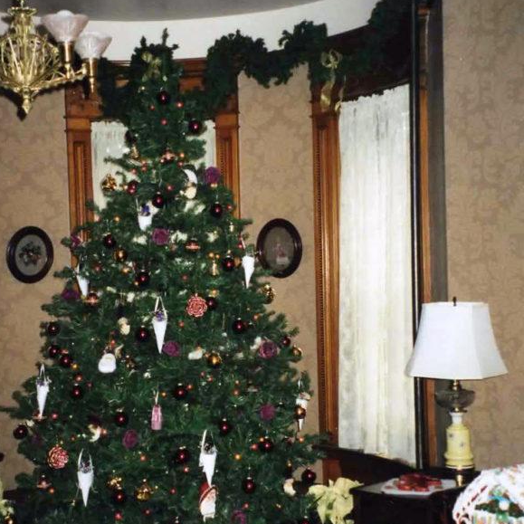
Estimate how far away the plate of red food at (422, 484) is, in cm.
411.3
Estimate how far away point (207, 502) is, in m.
4.184
